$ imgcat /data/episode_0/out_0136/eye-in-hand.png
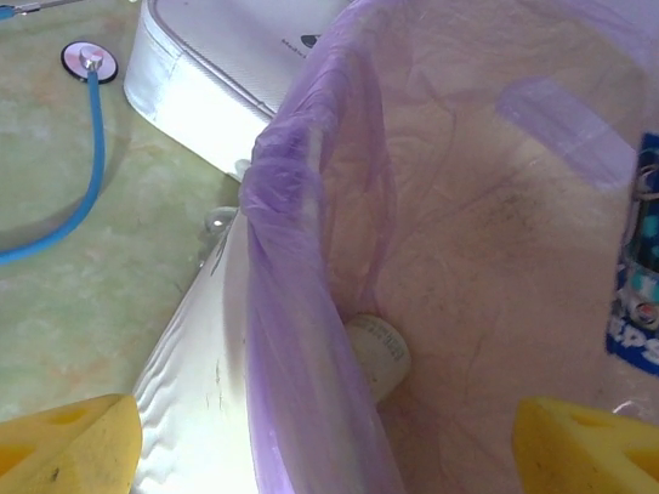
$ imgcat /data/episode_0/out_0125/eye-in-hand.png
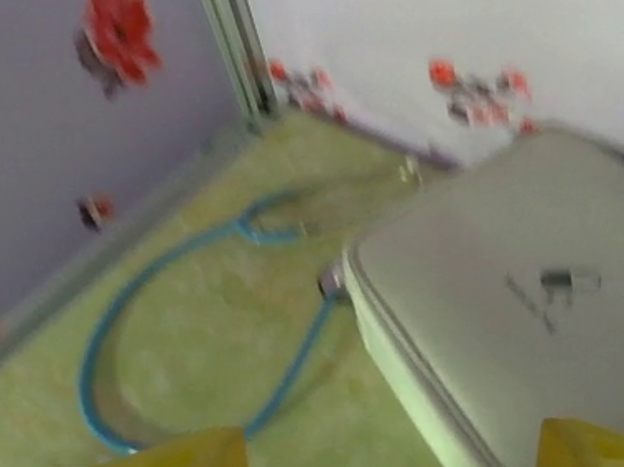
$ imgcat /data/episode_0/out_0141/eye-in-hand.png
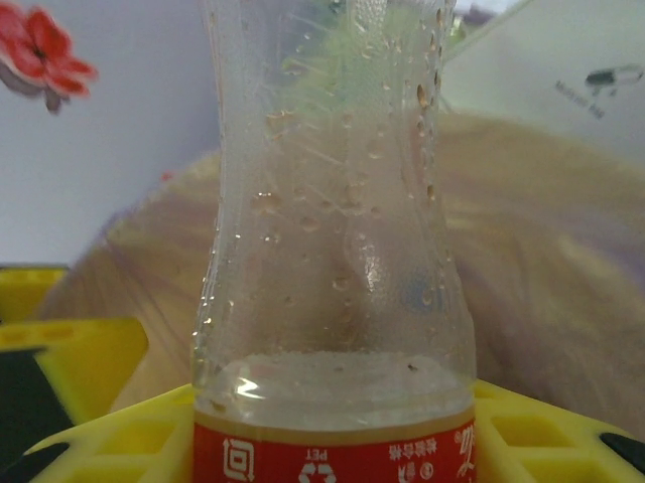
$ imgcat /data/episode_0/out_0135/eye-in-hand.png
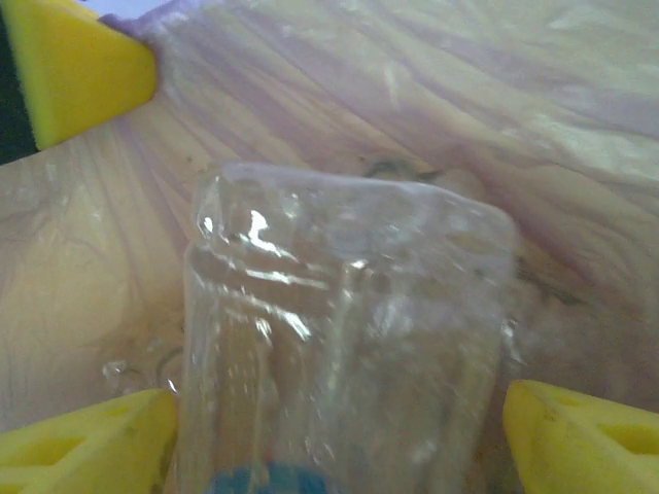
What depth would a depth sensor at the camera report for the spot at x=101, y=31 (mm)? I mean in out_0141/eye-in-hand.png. Close to 448 millimeters.
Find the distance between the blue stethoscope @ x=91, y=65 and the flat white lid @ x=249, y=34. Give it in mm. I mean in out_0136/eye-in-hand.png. They're about 142 millimeters apart.
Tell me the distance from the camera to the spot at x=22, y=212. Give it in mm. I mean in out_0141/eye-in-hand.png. 480 millimeters, roughly.
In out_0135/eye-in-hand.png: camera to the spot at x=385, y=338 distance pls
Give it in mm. About 87 millimeters from the camera.
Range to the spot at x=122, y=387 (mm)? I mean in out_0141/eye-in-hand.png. Looks like 144 millimeters.
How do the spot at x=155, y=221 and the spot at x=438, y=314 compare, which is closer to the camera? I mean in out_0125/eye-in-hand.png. The spot at x=438, y=314.
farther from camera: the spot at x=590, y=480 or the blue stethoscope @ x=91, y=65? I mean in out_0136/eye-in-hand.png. The blue stethoscope @ x=91, y=65 is the more distant one.
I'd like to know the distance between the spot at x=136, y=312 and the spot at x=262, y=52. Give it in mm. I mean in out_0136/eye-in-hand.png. About 237 millimeters apart.
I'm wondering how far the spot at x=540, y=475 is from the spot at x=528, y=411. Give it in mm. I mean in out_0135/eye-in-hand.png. It's about 12 millimeters.
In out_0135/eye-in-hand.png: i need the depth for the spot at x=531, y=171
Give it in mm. It's about 110 millimeters away.
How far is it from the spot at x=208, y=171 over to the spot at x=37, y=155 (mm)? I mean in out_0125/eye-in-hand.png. My estimate is 176 millimeters.
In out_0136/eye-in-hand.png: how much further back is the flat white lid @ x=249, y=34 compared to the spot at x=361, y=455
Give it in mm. 336 millimeters behind.
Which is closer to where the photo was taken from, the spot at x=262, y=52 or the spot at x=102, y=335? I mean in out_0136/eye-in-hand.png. It looks like the spot at x=102, y=335 is nearer.
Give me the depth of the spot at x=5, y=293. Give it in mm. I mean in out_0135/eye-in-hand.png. Around 137 millimeters.
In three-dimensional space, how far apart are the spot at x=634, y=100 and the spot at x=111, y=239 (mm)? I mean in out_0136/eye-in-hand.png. Straight line: 347 millimeters.
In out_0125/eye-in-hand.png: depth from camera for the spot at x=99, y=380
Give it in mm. It's 559 millimeters away.
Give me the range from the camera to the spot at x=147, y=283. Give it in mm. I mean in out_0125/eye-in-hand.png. I'd say 613 millimeters.
